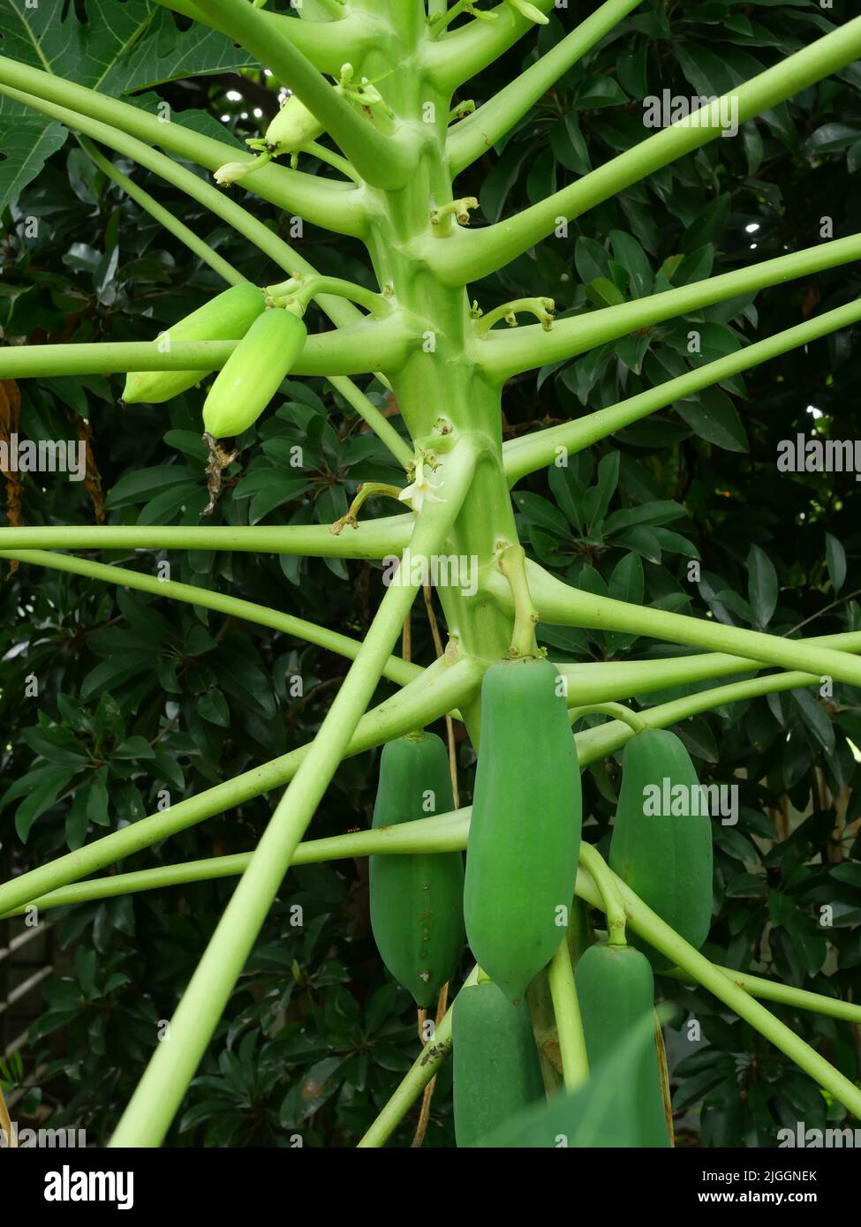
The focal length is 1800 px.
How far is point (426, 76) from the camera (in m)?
1.595
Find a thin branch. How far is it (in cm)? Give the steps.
Location: (283, 842)
Edges: (137, 1142), (472, 447)
Span in the image = sqrt((472 - 137)**2 + (1142 - 447)**2) = 772 px
Real span ~ 49.9 cm
Distance = focal length * real span / span in the image = 1800 * 49.9 / 772 = 116.3 cm
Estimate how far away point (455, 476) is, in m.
1.514
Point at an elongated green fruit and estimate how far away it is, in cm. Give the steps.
Location: (521, 824)
Edges: (514, 999), (528, 660)
Span in the image = sqrt((528 - 514)**2 + (999 - 660)**2) = 339 px
Real span ~ 26.1 cm
Distance = focal length * real span / span in the image = 1800 * 26.1 / 339 = 138.6 cm
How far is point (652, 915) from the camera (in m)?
1.548
